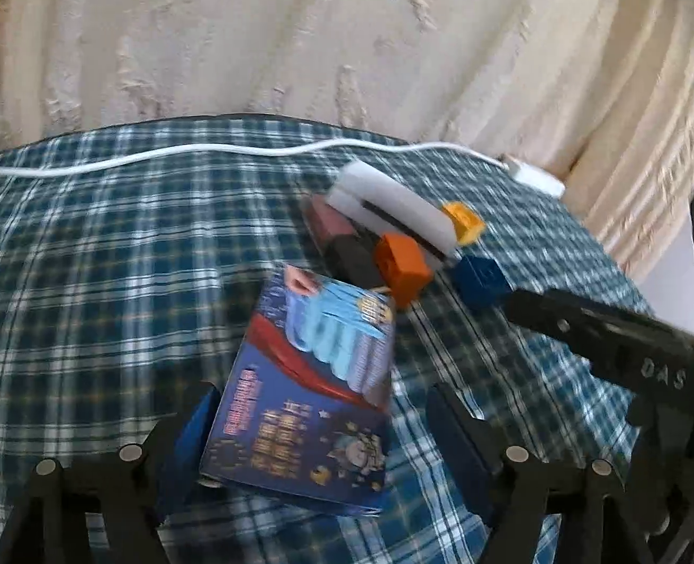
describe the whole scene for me A surface covered in blue and white plaid cloth holds a blue printed box, with a white object and several small colored pieces behind it. A white cable runs across the back in front of a pale curtain. Black gripper parts show along the bottom and right edges.
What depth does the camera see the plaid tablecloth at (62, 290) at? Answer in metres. The plaid tablecloth at (62, 290) lies at roughly 0.123 metres from the camera.
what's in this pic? A blue printed box and some small colored objects sit on a plaid cloth, with black gripper parts in the foreground.
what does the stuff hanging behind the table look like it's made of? It looks like a light, cream-colored fabric hanging in folds.
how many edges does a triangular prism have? A triangular prism has 9 edges.
